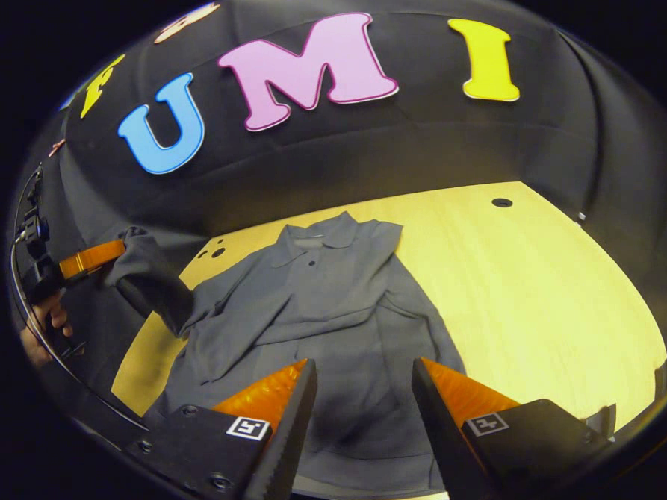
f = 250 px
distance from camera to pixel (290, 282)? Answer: Roughly 48.8 cm from the viewpoint.
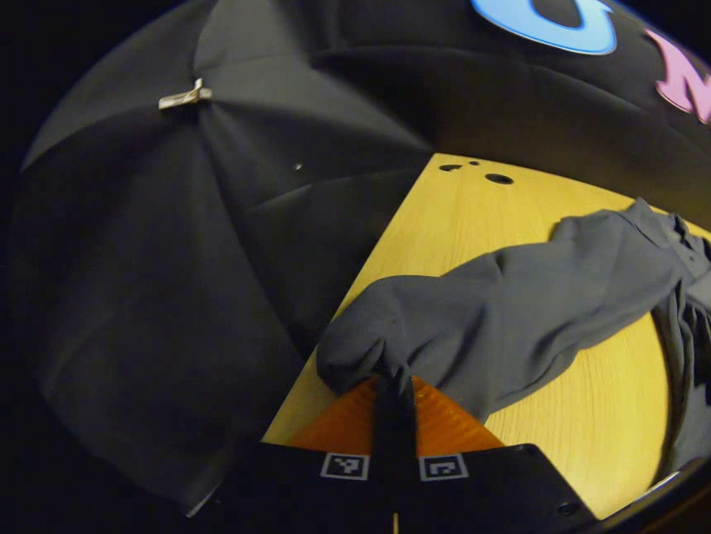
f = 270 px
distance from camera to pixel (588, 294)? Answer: Roughly 16.8 cm from the viewpoint.
